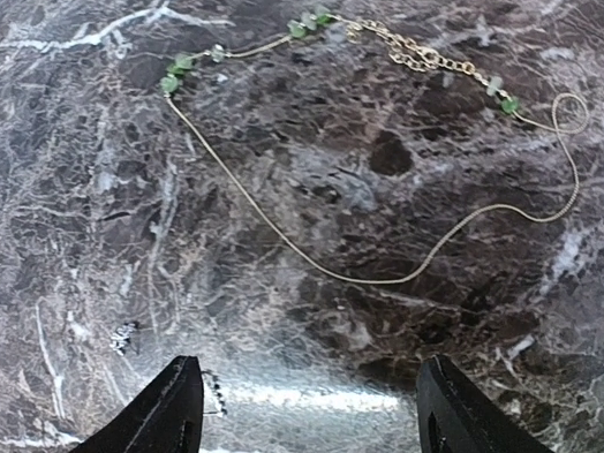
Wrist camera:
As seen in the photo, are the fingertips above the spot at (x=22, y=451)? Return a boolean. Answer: True
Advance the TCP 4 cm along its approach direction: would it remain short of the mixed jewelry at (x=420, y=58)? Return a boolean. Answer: True
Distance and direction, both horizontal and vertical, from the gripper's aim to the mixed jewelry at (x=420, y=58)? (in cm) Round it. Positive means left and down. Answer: [-4, -7]
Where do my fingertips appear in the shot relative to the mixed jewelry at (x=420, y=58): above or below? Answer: Below
